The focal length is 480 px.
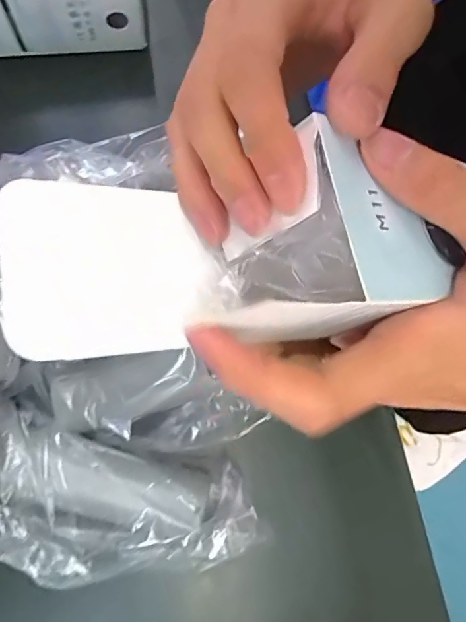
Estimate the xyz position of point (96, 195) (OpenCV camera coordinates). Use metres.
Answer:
(-0.046, -0.040, 0.158)

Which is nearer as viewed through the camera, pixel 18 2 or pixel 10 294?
pixel 10 294

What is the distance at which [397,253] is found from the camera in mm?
144

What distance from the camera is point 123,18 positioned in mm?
297

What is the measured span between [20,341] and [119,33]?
0.264 m

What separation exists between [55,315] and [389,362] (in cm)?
9.8

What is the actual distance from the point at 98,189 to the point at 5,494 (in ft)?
0.470

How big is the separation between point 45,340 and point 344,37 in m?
0.142

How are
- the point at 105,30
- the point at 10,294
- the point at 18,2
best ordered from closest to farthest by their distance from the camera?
the point at 10,294 < the point at 18,2 < the point at 105,30

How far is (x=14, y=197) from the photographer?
0.142 metres

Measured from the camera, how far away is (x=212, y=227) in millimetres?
163

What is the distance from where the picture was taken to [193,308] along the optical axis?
0.162 meters

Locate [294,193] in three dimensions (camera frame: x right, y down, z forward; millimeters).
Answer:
(18, -35, 139)

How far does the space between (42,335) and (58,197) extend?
4.5 cm

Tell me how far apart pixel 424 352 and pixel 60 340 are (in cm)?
10.6

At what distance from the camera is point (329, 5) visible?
155 millimetres

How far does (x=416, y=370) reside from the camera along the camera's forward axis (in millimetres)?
143

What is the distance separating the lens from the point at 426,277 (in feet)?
0.484

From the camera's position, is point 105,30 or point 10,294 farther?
point 105,30

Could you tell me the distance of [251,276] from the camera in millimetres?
145

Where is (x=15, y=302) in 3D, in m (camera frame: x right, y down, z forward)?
(-0.061, -0.003, 0.135)

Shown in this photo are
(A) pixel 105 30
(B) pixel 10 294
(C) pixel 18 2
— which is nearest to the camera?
(B) pixel 10 294
